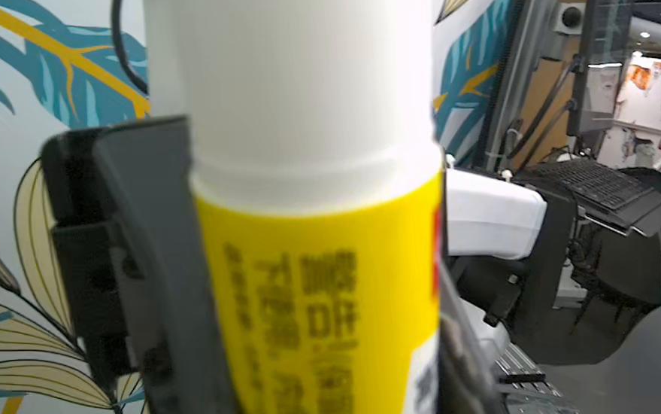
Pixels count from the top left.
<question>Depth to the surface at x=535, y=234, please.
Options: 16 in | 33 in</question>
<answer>16 in</answer>
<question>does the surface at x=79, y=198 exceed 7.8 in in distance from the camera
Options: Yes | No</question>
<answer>No</answer>
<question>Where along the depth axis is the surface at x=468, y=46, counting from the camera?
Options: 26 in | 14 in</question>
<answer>26 in</answer>
